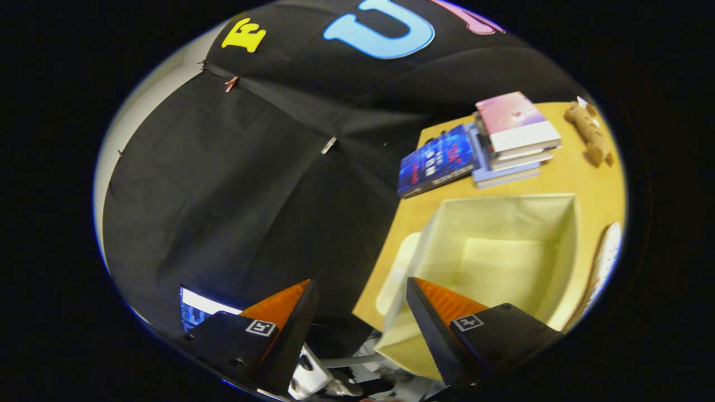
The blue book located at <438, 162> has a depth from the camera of 47.0cm.
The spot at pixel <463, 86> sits 41.4cm from the camera.
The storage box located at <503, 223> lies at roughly 21.3cm from the camera.
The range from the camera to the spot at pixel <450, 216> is 24.4cm.
